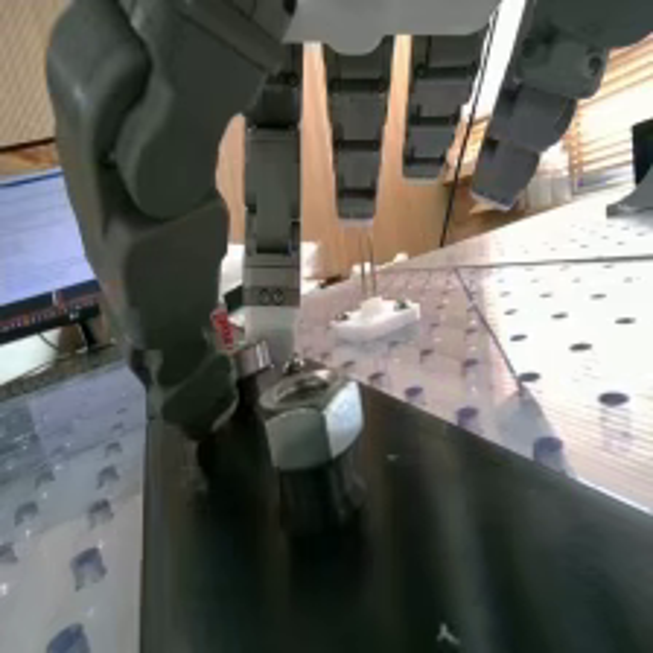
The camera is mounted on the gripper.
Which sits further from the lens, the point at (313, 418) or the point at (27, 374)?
the point at (27, 374)
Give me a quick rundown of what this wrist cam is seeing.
A dark grey multi-fingered robot hand reaches down over a black surface with a shiny metal hex piece on it. Around it are metal tabletops with rows of holes, and a small white part with two thin upright pins sits further back. A screen is partly visible on the left, with wood paneling and window blinds in the background.
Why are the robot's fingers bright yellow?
They aren't yellow, the fingers are dark grey.
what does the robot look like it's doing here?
Reaching for or handling metal hex hardware
